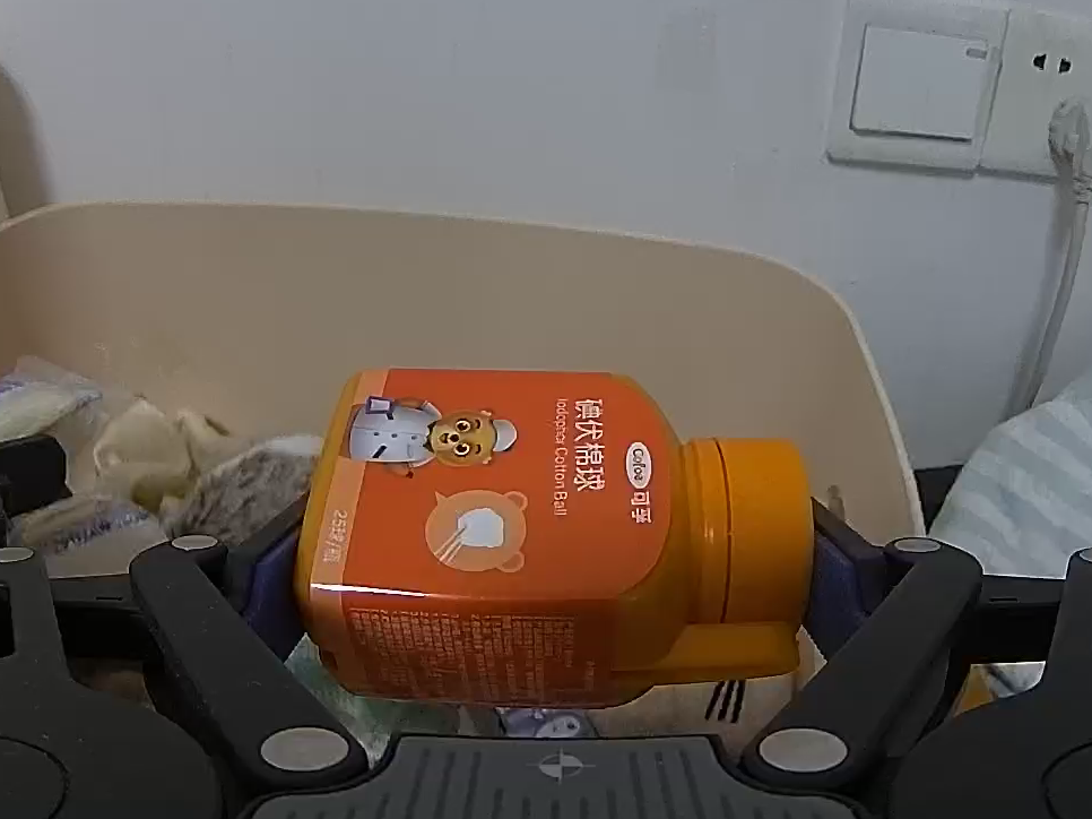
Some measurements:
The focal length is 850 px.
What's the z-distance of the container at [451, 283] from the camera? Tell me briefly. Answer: The camera depth at the container at [451, 283] is 27.1 cm.
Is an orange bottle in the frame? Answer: yes
